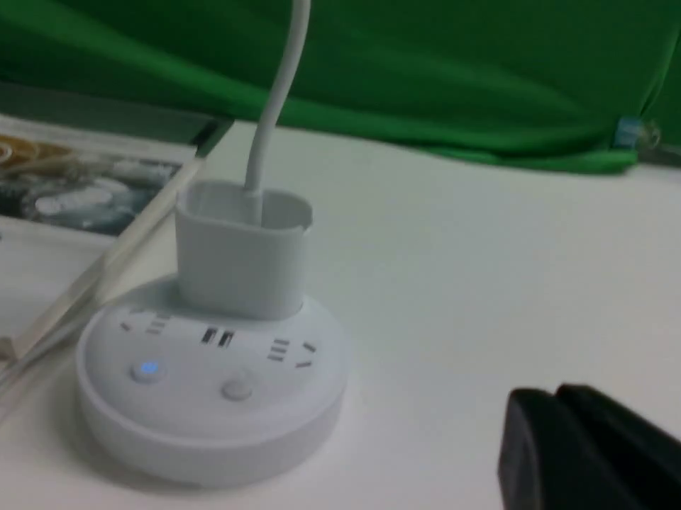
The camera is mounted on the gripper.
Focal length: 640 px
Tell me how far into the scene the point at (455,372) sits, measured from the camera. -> 13.8 inches
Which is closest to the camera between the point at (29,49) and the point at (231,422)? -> The point at (231,422)
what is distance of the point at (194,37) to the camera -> 24.7 inches
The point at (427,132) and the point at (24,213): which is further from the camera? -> The point at (427,132)
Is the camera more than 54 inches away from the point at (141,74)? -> No
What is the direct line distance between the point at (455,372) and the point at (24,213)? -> 10.7 inches
